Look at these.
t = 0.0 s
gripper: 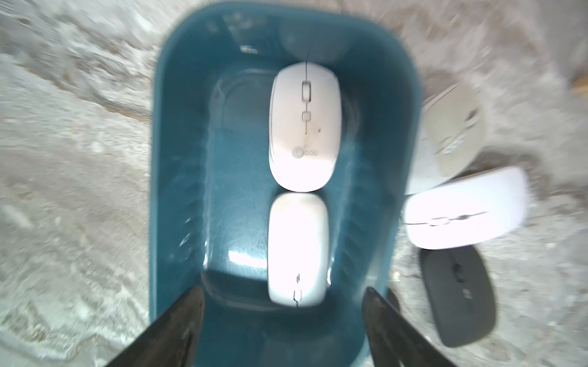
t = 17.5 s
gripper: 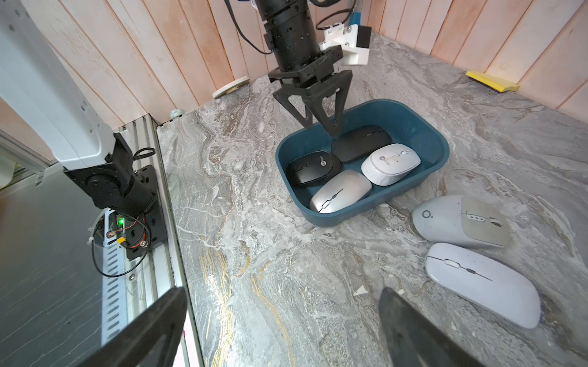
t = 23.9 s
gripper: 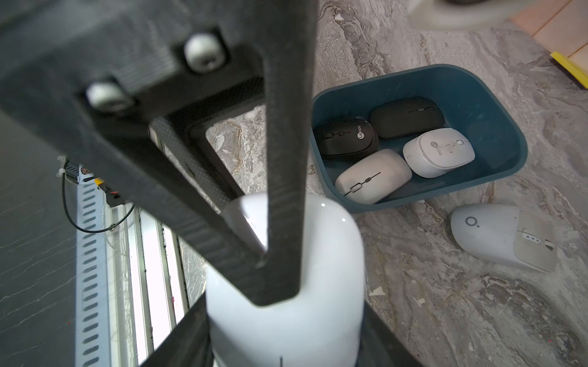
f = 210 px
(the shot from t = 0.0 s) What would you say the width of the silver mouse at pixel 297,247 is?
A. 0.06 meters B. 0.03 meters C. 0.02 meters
A.
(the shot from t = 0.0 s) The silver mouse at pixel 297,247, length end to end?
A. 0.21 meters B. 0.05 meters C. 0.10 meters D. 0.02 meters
C.
